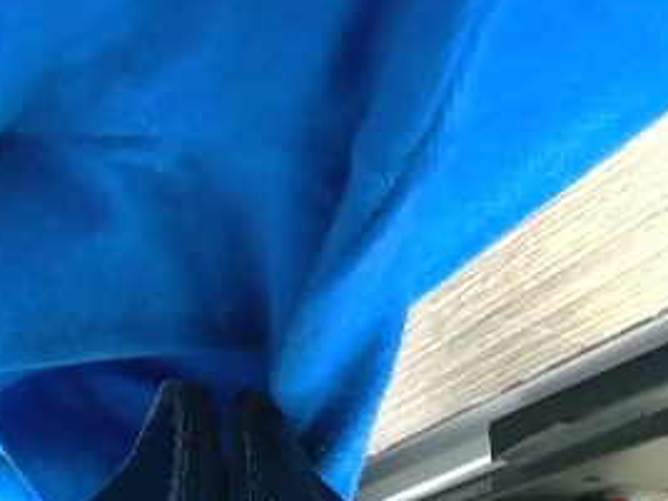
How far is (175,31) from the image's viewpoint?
117mm

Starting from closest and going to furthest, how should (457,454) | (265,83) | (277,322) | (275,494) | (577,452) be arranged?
(275,494)
(265,83)
(277,322)
(577,452)
(457,454)

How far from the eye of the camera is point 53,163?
0.444 ft

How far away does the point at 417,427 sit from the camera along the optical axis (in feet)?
1.026

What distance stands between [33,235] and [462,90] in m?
0.064

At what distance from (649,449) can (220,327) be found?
0.234m

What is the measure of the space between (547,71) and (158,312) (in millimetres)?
66

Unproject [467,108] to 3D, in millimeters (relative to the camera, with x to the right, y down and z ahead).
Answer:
(19, -20, 144)

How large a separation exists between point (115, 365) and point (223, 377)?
19 millimetres

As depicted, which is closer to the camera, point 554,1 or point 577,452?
point 554,1

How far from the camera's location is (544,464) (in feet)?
1.161

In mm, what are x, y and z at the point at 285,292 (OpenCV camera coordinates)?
(-7, 6, 144)

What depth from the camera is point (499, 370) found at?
0.271 meters

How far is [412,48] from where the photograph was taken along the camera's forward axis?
11.8 cm

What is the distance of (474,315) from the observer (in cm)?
23.7

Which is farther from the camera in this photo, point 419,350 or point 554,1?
point 419,350

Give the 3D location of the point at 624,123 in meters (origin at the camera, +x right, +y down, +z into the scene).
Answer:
(0.042, -0.019, 0.148)

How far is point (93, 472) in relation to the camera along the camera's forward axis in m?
0.162

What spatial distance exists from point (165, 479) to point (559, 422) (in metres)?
0.242

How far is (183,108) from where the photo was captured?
12.6 centimetres

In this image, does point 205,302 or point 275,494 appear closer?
point 275,494

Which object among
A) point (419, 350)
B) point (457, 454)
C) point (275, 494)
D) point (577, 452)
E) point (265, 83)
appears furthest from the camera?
point (457, 454)

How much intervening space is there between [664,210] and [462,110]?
2.80 inches
